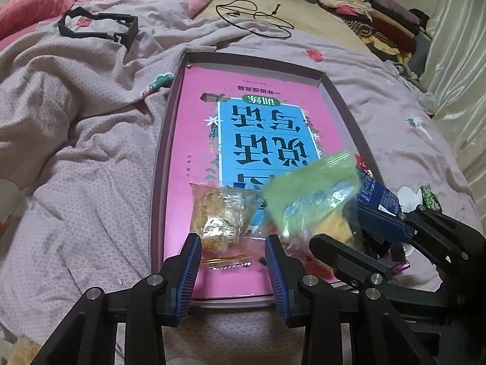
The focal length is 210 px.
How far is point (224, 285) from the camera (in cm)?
14.6
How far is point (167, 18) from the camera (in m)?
0.321
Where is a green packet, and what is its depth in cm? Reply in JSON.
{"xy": [299, 198], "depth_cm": 13.6}
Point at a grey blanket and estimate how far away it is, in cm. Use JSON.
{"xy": [61, 136], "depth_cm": 18.2}
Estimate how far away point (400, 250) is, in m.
0.161
